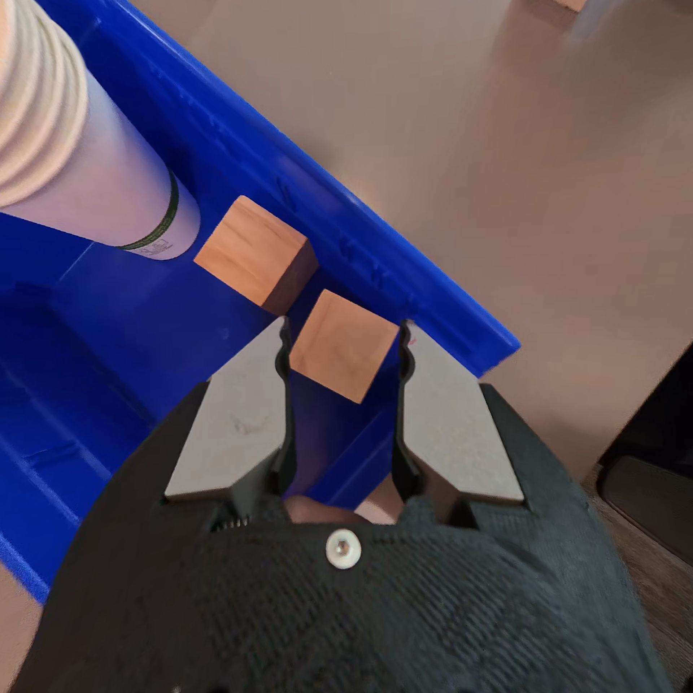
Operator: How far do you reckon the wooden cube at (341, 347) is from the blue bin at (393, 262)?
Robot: ~5.6 cm
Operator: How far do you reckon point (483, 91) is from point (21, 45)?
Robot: ~26.3 cm
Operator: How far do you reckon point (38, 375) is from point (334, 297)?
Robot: ~20.5 cm
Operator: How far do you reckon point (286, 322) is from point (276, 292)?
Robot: ~6.1 cm
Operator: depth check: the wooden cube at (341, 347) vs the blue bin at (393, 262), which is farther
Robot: The wooden cube
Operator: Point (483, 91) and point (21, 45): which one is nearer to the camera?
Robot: Point (21, 45)
